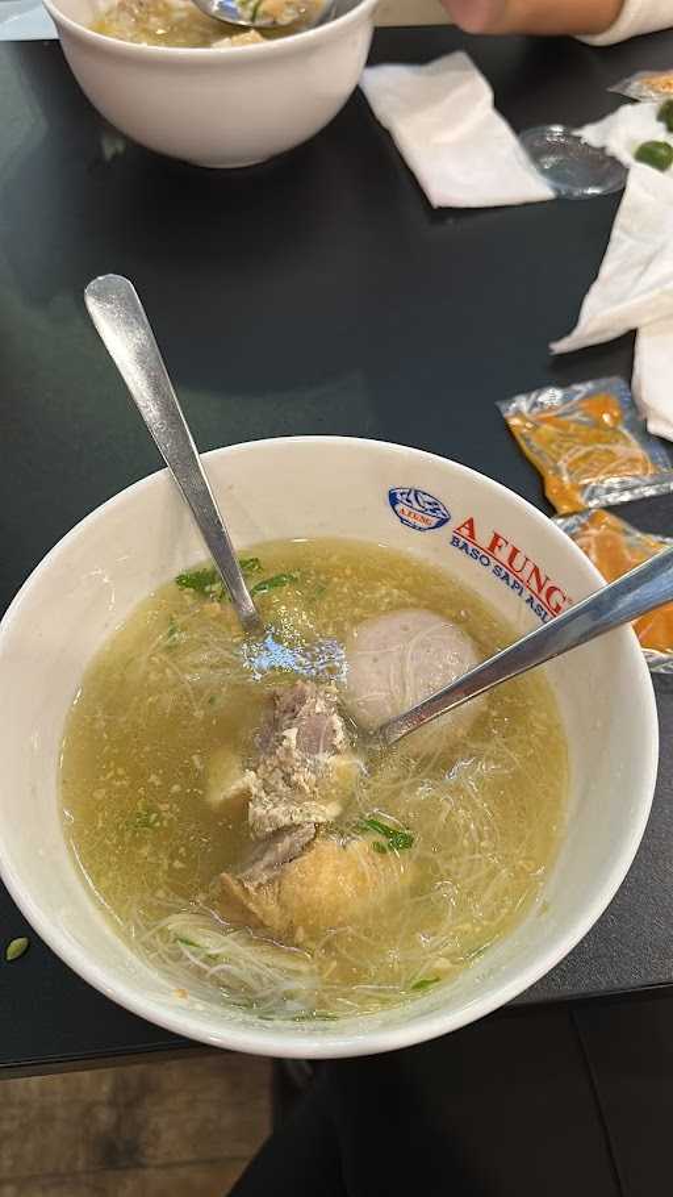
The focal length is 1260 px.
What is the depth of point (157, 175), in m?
0.563
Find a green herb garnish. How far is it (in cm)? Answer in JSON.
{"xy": [216, 586], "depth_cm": 38.9}
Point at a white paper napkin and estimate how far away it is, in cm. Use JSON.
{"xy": [452, 134], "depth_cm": 56.6}
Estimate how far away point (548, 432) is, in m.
0.461
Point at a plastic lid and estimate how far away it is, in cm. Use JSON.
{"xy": [572, 163], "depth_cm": 56.9}
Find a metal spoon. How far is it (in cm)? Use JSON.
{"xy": [166, 422], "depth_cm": 36.1}
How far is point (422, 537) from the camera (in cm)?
38.3
